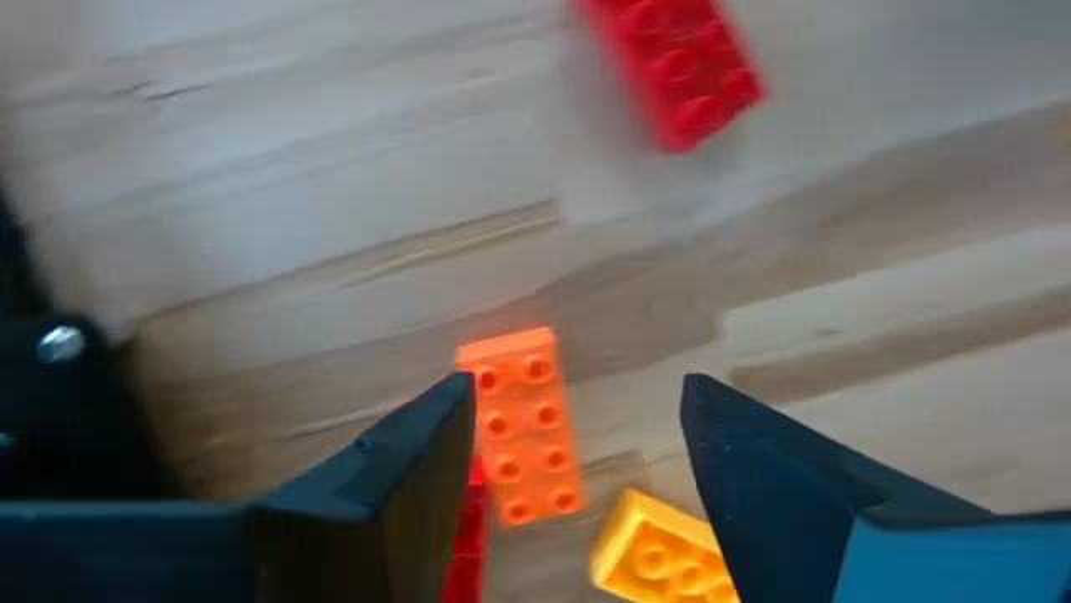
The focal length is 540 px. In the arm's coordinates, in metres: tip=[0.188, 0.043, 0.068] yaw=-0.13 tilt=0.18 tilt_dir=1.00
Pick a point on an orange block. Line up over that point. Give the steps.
Orange block: at (521, 426)
Going straight down, the gripper lands at: (548, 315)
Offset right in the picture ≈ -0.011 m
Offset up in the picture ≈ -0.035 m
Picture right, in the arm's axes = (cos(yaw), sin(yaw)) = (cos(-0.13), sin(-0.13)) = (0.992, -0.130)
Picture up, in the arm's axes = (-sin(yaw), cos(yaw)) = (0.130, 0.992)
Move = offset right * picture right + offset up * picture up = -0.011 * (0.992, -0.130) + (-0.035) * (0.130, 0.992) = (-0.015, -0.033) m
Target = tip + move = (0.188, 0.043) + (-0.015, -0.033) = (0.173, 0.010) m
Distance to move = sqrt((-0.015)^2 + (-0.033)^2) = 0.036 m
Lined up already (within 0.02 m)? 0.036 >= 0.02, so no
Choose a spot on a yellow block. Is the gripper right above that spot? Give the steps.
Yellow block: at (660, 550)
Going straight down, the gripper lands at: (548, 315)
Offset right in the picture ≈ 0.041 m
Offset up in the picture ≈ -0.086 m
Picture right, in the arm's axes = (cos(yaw), sin(yaw)) = (cos(-0.13), sin(-0.13)) = (0.992, -0.130)
Picture up, in the arm's axes = (-sin(yaw), cos(yaw)) = (0.130, 0.992)
Move = offset right * picture right + offset up * picture up = 0.041 * (0.992, -0.130) + (-0.086) * (0.130, 0.992) = (0.029, -0.091) m
Target = tip + move = (0.188, 0.043) + (0.029, -0.091) = (0.217, -0.048) m
Distance to move = sqrt(0.029^2 + (-0.091)^2) = 0.096 m
Lined up (within 0.02 m)? 0.096 >= 0.02, so no
